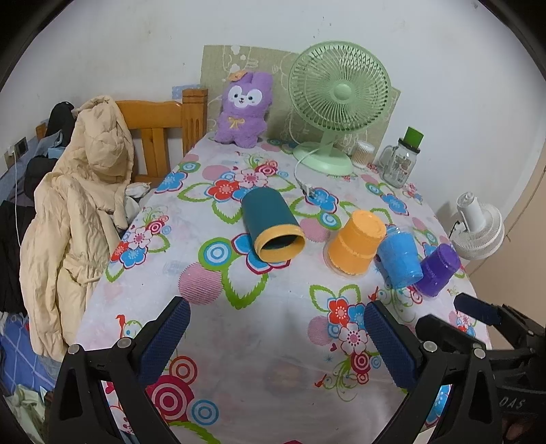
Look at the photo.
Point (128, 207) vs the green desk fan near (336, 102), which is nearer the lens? the green desk fan near (336, 102)
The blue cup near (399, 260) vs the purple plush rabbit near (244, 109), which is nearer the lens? the blue cup
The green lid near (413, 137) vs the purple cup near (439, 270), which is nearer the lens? the purple cup
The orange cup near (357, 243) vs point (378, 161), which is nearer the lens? the orange cup near (357, 243)
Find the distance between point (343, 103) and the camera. 0.338 m
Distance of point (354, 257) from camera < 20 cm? no
